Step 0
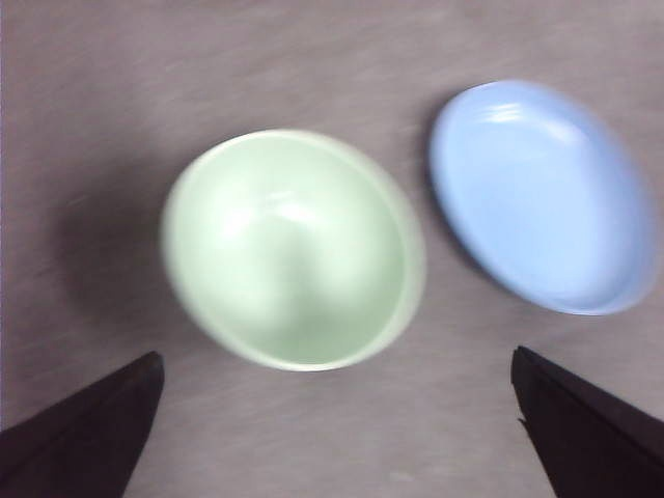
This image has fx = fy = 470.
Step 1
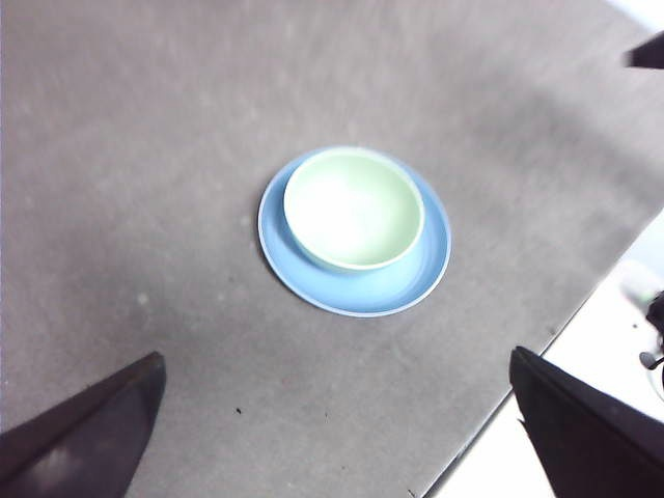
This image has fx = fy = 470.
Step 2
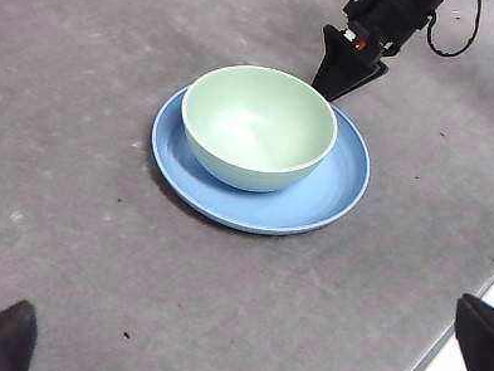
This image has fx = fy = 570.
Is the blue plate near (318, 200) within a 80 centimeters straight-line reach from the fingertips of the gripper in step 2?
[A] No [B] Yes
B
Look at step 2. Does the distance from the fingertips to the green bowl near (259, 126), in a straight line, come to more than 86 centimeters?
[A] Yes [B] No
B
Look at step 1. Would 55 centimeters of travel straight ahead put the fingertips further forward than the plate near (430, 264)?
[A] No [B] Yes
B
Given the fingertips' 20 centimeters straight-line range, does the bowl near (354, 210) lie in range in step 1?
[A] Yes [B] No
B
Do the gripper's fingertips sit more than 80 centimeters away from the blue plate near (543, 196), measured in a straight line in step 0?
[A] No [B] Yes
A
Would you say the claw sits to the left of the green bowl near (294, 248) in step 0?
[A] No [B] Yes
A
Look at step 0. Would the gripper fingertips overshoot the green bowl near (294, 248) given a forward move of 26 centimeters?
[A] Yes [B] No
A
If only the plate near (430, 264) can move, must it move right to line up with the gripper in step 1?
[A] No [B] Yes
A
